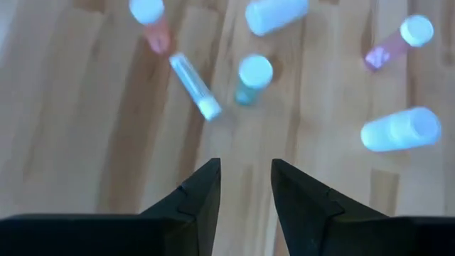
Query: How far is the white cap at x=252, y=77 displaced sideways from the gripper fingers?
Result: Right by 0.8cm.
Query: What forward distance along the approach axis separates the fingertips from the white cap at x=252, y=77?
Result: 9.2cm.
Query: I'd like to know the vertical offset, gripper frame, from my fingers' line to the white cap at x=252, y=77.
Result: Up by 3.2cm.
